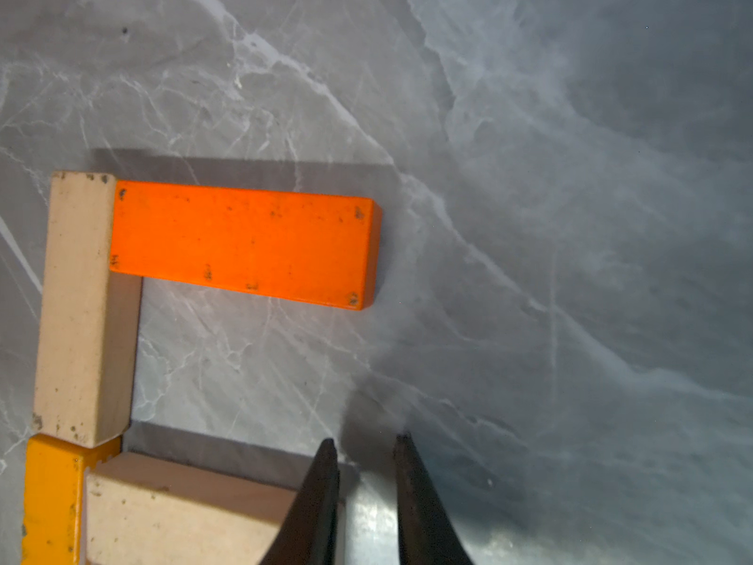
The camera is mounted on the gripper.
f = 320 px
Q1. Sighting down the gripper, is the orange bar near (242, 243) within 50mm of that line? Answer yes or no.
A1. no

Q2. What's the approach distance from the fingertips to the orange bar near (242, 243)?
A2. 1in

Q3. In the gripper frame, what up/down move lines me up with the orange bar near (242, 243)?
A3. 2in up

